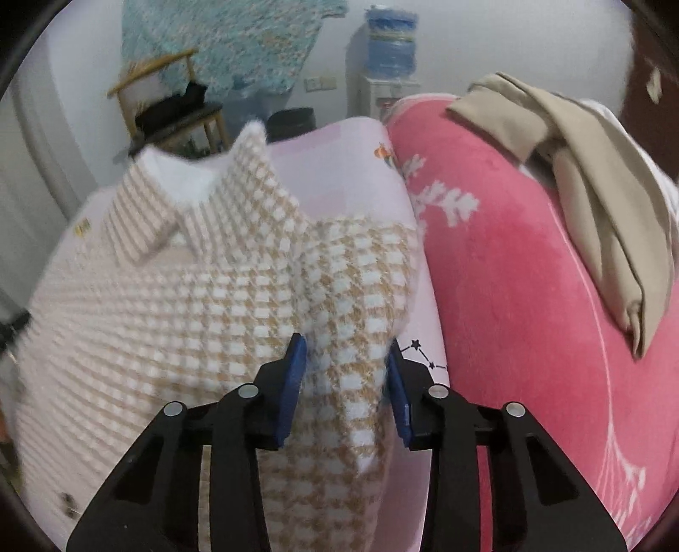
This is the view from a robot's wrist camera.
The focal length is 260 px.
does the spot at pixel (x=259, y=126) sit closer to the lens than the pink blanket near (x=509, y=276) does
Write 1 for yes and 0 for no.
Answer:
0
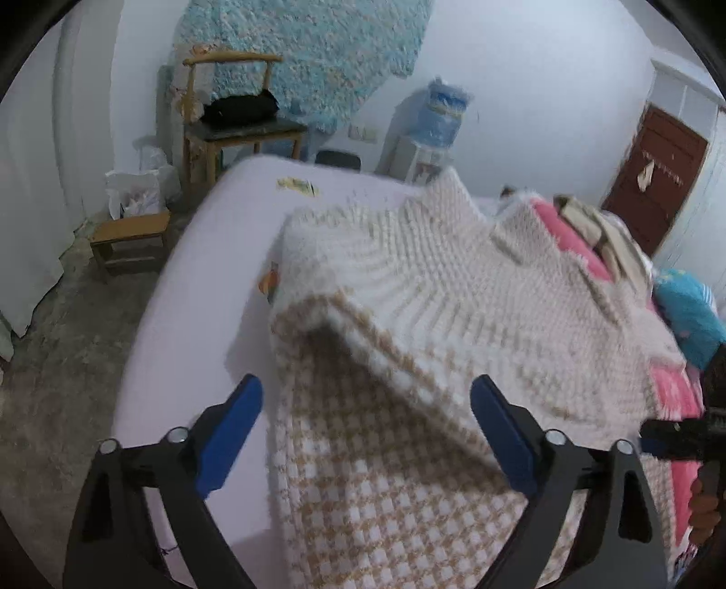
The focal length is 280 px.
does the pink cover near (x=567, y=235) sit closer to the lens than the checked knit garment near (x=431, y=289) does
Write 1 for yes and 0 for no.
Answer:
0
